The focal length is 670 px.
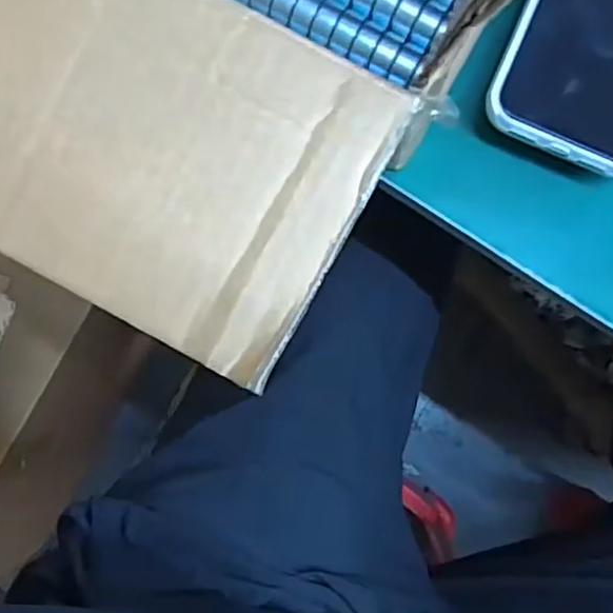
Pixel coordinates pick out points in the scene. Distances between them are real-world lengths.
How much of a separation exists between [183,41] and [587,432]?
863 millimetres

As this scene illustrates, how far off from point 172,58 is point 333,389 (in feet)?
0.897

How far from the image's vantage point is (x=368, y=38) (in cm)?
32.5

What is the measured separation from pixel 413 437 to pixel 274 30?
88.5 cm

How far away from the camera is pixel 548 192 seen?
358 millimetres

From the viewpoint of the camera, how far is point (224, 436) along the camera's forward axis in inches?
18.20

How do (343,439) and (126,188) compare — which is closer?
(126,188)

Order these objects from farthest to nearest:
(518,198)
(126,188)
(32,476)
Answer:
(32,476), (518,198), (126,188)

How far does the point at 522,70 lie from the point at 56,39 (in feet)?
0.680

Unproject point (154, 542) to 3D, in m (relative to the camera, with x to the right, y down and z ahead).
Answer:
(-0.106, 0.166, 0.462)

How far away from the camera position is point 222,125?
0.806 feet

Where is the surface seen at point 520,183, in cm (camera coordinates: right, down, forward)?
(11.3, -6.4, 35.9)

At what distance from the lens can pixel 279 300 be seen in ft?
0.791

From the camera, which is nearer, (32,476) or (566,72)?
(566,72)

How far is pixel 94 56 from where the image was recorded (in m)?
0.247

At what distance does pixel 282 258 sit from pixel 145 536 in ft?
0.991

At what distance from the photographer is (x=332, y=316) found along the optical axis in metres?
0.457

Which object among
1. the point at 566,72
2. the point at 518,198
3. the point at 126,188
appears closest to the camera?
the point at 126,188

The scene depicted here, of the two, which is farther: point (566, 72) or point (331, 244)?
point (566, 72)

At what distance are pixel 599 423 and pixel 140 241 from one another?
844 mm

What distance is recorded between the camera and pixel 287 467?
1.522 feet

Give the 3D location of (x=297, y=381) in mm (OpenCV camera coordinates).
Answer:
(-6, 53, 460)

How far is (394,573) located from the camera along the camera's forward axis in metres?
0.509
